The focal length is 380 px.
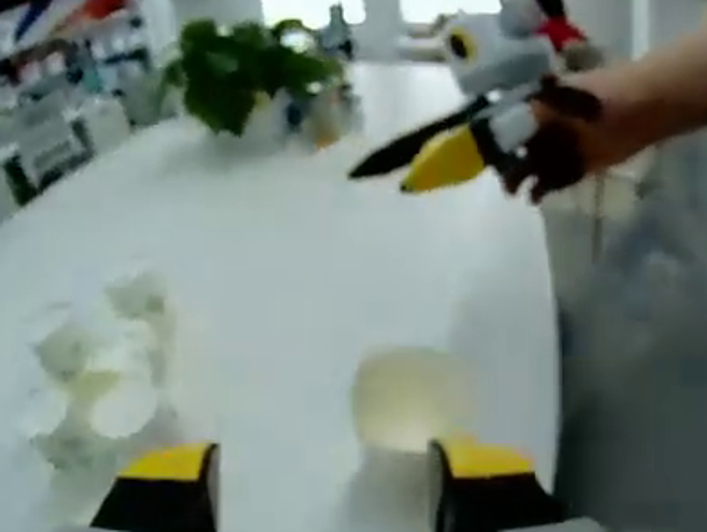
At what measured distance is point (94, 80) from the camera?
2780 mm

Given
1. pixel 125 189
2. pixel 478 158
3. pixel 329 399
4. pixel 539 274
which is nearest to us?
pixel 478 158

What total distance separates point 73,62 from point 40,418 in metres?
4.002

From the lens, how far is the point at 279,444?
0.269 m

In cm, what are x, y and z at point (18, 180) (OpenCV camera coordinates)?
(-231.6, -64.4, 189.6)

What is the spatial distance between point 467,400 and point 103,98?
361.4 cm

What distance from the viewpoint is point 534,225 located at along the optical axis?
0.490m

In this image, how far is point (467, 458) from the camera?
0.093 m

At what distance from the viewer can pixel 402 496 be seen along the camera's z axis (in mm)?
231

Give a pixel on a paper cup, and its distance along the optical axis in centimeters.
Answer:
(414, 397), 20.6 centimeters

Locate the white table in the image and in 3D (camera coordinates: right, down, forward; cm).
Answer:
(293,252), at (-7.3, -1.7, 47.2)

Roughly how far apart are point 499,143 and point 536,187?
0.360 feet

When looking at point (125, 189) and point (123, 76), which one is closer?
point (125, 189)

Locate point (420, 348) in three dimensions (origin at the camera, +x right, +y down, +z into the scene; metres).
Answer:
(0.041, 0.050, 0.230)

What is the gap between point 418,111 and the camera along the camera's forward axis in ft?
3.170

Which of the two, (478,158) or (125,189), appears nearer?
(478,158)

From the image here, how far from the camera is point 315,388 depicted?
311 mm

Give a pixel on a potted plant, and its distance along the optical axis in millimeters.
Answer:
(248, 71), 637 millimeters

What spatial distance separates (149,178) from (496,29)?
760 mm

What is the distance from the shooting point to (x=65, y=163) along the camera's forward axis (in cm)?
216.5
